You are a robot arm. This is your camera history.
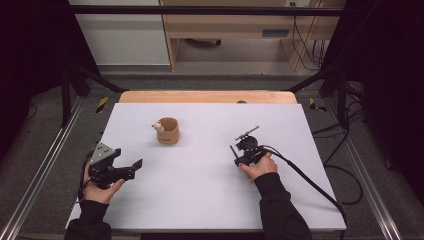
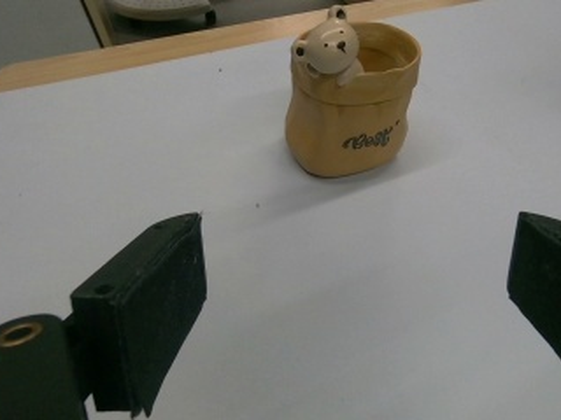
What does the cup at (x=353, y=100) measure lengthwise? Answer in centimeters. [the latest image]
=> 10.4
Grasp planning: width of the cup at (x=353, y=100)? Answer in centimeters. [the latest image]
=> 7.4
